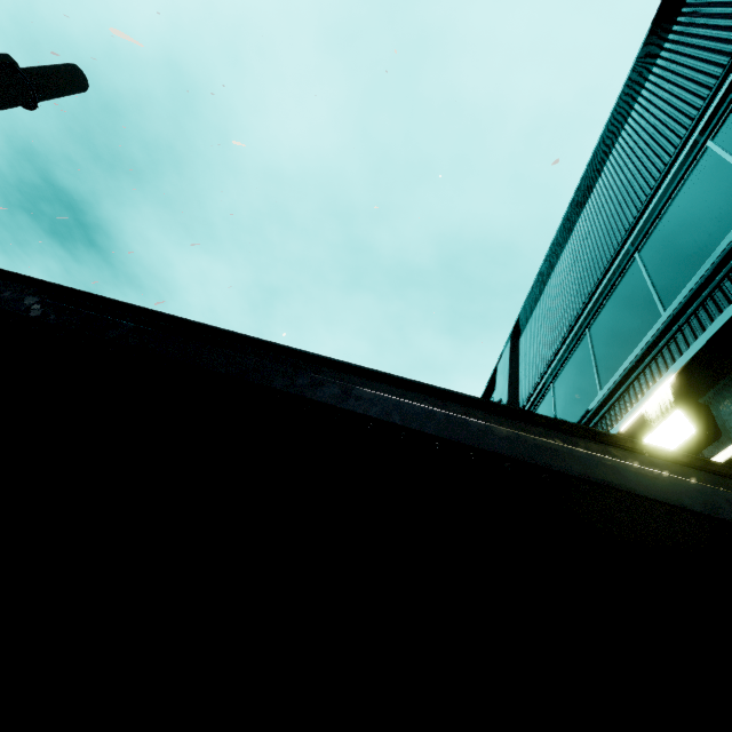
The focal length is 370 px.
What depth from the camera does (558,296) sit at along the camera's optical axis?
6488mm

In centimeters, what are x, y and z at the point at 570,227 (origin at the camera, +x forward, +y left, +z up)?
(664, -371, 252)

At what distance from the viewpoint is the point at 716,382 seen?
248 cm

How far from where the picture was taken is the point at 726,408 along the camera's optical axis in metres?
2.35

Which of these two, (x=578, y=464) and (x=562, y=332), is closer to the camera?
(x=578, y=464)

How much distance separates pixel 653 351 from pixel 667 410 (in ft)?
2.57

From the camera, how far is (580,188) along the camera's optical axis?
6199 mm

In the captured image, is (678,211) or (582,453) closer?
(582,453)

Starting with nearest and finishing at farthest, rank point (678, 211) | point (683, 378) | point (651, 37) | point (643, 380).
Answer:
1. point (683, 378)
2. point (643, 380)
3. point (678, 211)
4. point (651, 37)

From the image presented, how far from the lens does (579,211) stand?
6434 millimetres

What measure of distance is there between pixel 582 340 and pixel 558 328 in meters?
0.82

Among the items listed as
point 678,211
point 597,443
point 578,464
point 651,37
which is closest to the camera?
point 578,464

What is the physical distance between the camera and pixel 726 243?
273 cm

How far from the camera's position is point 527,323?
8203mm

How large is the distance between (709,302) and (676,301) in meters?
0.40

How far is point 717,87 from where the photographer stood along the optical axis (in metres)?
3.39

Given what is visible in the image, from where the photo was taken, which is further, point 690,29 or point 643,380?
point 690,29

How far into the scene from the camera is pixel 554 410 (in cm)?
554

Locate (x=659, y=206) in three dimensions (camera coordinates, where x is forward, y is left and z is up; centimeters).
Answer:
(397, -319, 173)

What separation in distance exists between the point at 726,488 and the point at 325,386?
1.30m

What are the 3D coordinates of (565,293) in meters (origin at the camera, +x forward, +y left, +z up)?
(6.16, -3.36, 1.22)

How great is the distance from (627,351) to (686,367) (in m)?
1.66

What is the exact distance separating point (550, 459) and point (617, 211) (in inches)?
209
